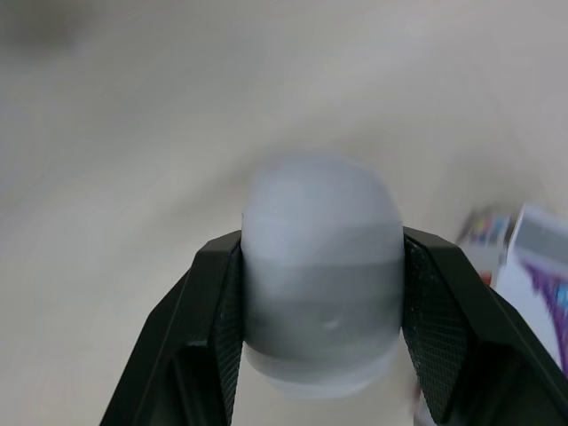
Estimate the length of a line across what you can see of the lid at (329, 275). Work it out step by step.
True size ≈ 3.7 cm
Opposite edges: (244, 275), (403, 275)
Size in pixels = 403 − 244 = 159 px
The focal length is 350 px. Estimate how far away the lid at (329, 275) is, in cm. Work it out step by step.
Depth = focal length × true size ÷ size in pixels = 350 × 3.7 ÷ 159 = 8.1 cm
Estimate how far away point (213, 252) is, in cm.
7.6
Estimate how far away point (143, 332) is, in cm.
6.3
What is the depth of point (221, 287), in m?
0.066
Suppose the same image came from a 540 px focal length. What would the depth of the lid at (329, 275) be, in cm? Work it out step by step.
Depth = focal length × true size ÷ size in pixels = 540 × 3.7 ÷ 159 = 12.6 cm
